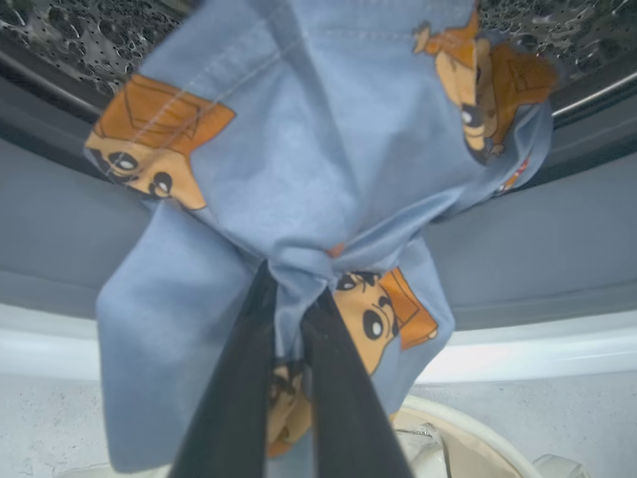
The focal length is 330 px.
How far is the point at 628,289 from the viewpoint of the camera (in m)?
0.111

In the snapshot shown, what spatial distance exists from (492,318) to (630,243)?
2.11 inches

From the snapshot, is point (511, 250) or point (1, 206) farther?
point (511, 250)

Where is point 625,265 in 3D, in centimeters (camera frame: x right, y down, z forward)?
(10.6, 0.9, 11.3)

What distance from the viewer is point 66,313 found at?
0.126 m

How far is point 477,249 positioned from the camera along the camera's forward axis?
148 millimetres

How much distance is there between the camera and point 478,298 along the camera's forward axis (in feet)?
0.461

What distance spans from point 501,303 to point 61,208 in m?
0.185

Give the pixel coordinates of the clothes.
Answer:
[302,153]

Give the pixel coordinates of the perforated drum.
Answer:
(76, 33)

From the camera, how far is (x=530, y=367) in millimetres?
176

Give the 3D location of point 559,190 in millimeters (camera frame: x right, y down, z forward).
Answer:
(99, -20, 135)

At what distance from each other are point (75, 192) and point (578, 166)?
0.210 m

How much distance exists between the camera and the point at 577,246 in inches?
4.92

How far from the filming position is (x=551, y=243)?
0.131 m

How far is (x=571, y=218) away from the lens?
12.9 centimetres

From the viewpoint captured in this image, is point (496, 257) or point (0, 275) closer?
point (0, 275)
